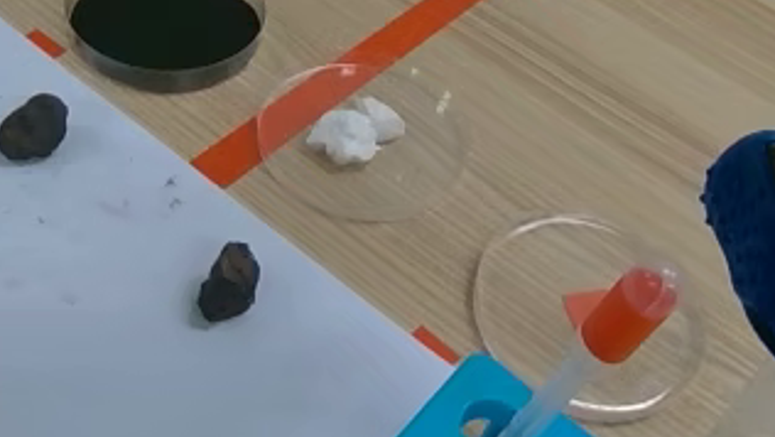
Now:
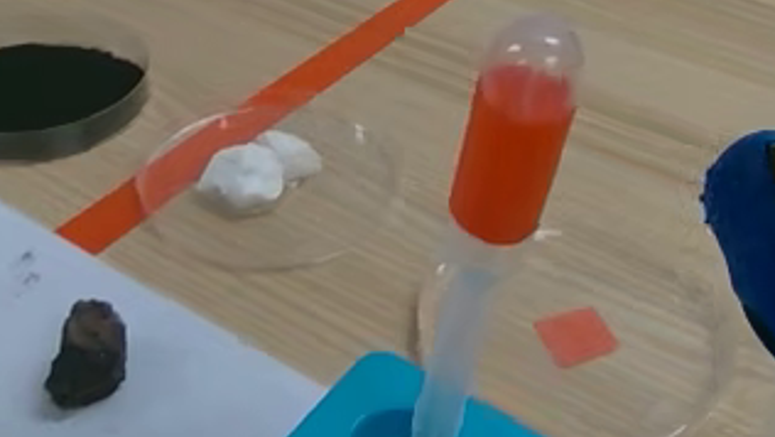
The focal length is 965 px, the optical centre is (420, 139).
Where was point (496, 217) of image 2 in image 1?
[612, 351]
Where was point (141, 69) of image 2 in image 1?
[254, 11]
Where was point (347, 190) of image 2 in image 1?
[423, 156]
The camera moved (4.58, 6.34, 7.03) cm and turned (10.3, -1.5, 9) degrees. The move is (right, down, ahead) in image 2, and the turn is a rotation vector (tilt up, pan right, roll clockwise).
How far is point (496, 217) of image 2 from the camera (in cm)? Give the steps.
Same point in image 1: (612, 351)
Lens distortion: small
Corrected for the turn = (612, 351) rotated by (-10.3, 1.5, -9) degrees = (697, 506)
Shift in y = 506 − 217 = 289 px
Pixels from centre = 506 − 139 = 367 px
Depth = (focal length × move down − pixels from centre × move ahead) ÷ shift = (965 × 6.34 − 367 × 7.03) ÷ 289 = (6118.1 − 2580.01) ÷ 289 = 3538.09 ÷ 289 = 12.2 cm
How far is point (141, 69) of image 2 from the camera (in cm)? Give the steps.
Same point in image 1: (254, 11)
Lens distortion: small
Corrected for the turn = (254, 11) rotated by (-10.3, 1.5, -9) degrees = (276, 210)
Shift in y = 210 − 69 = 141 px
Pixels from centre = 210 − 139 = 71 px
Depth = (focal length × move down − pixels from centre × move ahead) ÷ shift = (965 × 6.34 − 71 × 7.03) ÷ 141 = (6118.1 − 499.13) ÷ 141 = 5618.97 ÷ 141 = 39.9 cm
